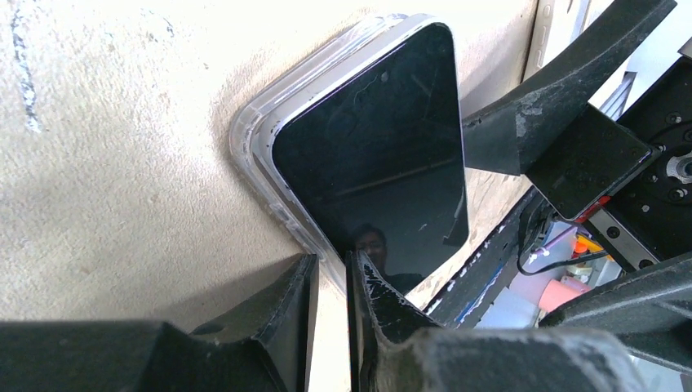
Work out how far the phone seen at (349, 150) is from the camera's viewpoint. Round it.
4 inches
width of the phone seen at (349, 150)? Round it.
3 inches
